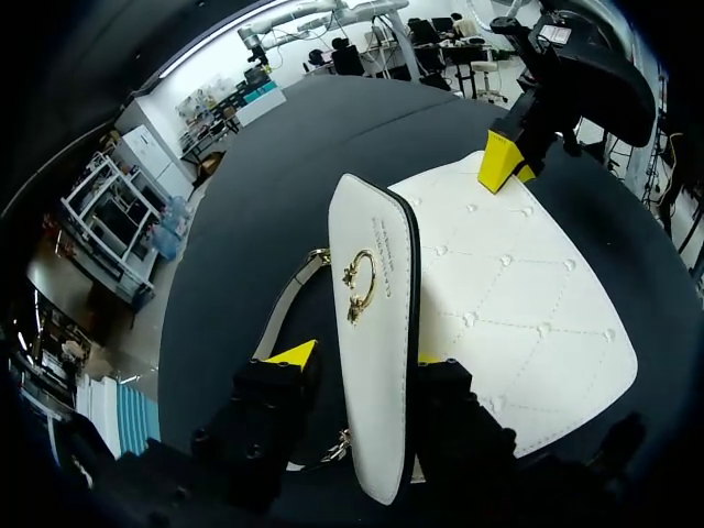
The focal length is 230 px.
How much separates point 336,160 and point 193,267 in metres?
0.308

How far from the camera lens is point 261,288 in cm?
24.1

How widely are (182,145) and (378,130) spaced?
5634 millimetres

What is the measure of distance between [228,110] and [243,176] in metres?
4.652

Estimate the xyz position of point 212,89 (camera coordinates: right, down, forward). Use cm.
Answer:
(-294.7, -364.5, 324.7)

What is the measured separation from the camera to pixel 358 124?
0.412 metres

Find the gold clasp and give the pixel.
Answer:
(360,283)

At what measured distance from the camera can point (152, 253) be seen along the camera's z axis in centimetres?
261.6

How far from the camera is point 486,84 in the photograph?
173.8 centimetres

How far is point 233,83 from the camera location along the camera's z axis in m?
3.277

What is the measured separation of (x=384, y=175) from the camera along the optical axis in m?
0.276

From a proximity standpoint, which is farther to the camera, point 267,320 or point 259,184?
point 259,184

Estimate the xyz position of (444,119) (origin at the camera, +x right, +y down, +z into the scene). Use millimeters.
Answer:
(157, -240, 318)

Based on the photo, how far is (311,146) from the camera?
1.392 feet

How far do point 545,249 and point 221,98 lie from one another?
5.571 meters

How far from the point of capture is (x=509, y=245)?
11.1 centimetres

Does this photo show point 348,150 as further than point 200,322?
Yes

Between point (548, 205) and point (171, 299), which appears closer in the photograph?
point (548, 205)
